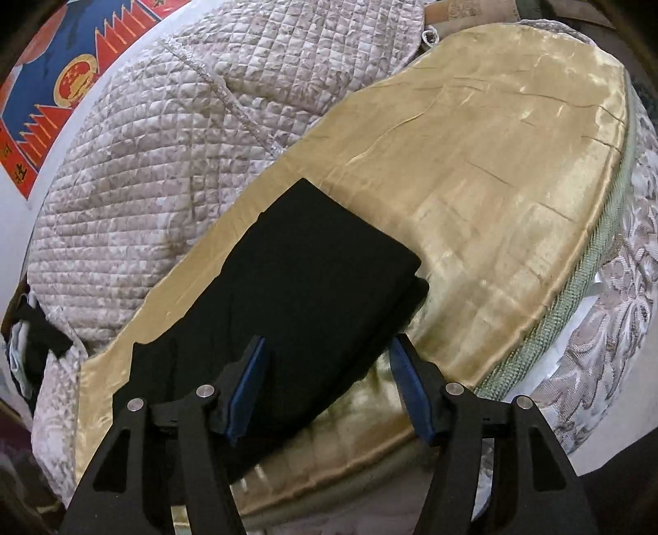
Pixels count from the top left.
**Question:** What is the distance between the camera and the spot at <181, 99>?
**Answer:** Maybe 33.8 centimetres.

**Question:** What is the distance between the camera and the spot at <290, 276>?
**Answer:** Maybe 14.8 centimetres.

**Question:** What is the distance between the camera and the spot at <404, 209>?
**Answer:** Maybe 14.5 centimetres.

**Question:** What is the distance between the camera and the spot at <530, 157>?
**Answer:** Maybe 10.3 centimetres.

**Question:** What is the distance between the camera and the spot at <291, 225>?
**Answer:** Maybe 17.8 centimetres.

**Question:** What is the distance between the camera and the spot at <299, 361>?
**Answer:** Maybe 11.4 centimetres.

